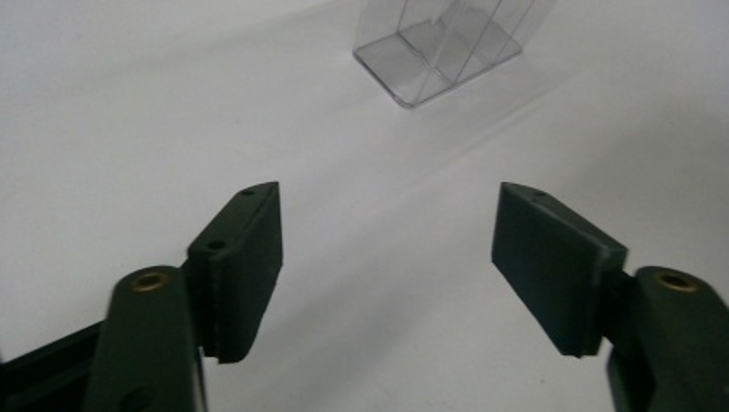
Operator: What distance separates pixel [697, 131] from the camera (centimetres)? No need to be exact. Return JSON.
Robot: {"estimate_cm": 29}
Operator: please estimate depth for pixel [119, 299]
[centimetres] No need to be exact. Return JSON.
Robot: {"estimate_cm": 6}
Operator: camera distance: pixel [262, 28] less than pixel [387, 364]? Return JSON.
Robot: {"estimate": false}
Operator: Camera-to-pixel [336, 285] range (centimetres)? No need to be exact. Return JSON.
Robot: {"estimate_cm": 17}
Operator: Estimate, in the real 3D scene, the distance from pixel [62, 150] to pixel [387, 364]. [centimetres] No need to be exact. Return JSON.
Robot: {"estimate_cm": 18}
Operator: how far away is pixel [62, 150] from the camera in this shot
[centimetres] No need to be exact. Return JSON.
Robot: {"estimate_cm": 18}
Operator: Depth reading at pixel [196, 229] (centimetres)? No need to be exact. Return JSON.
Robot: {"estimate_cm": 17}
